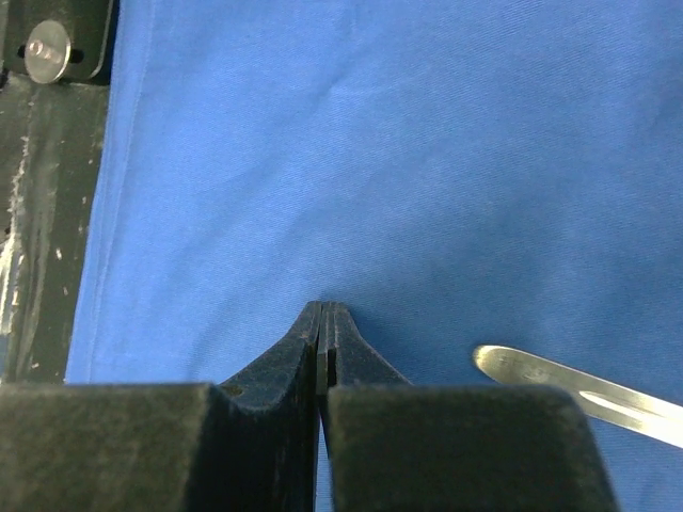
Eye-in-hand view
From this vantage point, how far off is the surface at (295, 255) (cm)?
Estimated at 15.6 cm.
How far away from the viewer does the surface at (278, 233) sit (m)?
0.159 m, roughly.
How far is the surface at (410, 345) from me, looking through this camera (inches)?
About 5.5 in from the camera.
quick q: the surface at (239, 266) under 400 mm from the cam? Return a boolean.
true
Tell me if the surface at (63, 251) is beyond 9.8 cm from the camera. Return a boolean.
true
